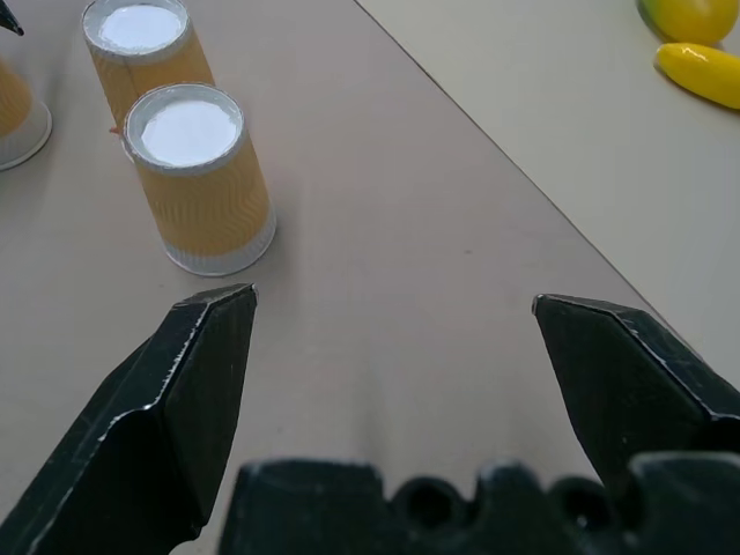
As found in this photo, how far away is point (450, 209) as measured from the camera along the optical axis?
0.307 metres

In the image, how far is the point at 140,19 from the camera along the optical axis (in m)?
0.237

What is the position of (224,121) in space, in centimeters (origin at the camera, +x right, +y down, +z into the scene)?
(-6.6, -7.4, 21.6)

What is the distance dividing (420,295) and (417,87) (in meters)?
0.182

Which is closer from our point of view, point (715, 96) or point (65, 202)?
point (65, 202)

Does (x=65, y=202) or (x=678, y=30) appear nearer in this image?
(x=65, y=202)

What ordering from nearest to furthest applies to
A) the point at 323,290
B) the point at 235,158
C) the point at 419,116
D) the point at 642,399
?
1. the point at 642,399
2. the point at 235,158
3. the point at 323,290
4. the point at 419,116

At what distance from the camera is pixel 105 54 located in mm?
228

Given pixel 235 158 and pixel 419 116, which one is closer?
pixel 235 158

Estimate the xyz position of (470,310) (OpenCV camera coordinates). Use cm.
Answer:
(6.3, 2.0, 27.2)

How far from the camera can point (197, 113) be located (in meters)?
0.216

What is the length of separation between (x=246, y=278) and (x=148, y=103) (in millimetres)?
105

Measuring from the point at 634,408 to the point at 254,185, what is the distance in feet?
0.688

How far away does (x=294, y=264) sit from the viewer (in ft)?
0.907

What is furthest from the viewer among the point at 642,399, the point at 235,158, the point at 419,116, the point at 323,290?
the point at 419,116

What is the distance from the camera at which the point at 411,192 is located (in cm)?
31.0

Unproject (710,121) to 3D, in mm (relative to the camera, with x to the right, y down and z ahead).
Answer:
(288, -130, 376)

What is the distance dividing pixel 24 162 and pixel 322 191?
0.621 ft

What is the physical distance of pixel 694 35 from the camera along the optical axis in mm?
386

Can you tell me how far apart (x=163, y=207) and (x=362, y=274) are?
116 millimetres

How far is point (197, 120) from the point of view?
0.214 metres

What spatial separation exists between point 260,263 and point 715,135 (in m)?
0.378

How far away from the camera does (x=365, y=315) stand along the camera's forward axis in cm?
26.4
